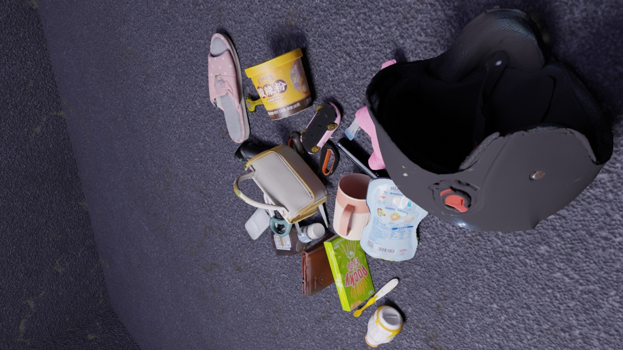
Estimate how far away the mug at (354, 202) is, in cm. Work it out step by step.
Edge pixels: (357, 173), (348, 240)
True size across the view: about 12.9 cm
Size in pixels = sqrt((357 - 348)^2 + (240 - 173)^2) = 68 px
Focal length: about 450 px
Distance = focal length * true size / size in pixels = 450 * 12.9 / 68 = 85.4 cm
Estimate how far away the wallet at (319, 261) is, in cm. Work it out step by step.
Edge pixels: (332, 233), (305, 295)
True size across the view: about 15.1 cm
Size in pixels = sqrt((332 - 305)^2 + (295 - 233)^2) = 68 px
Distance = focal length * true size / size in pixels = 450 * 15.1 / 68 = 99.9 cm
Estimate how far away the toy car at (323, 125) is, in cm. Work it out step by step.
Edge pixels: (335, 105), (305, 150)
True size across the view: about 11.0 cm
Size in pixels = sqrt((335 - 305)^2 + (150 - 105)^2) = 54 px
Distance = focal length * true size / size in pixels = 450 * 11.0 / 54 = 91.7 cm
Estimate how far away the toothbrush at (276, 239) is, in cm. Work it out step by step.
Edge pixels: (264, 194), (279, 250)
True size across the view: about 15.2 cm
Size in pixels = sqrt((279 - 264)^2 + (250 - 194)^2) = 58 px
Distance = focal length * true size / size in pixels = 450 * 15.2 / 58 = 117.9 cm
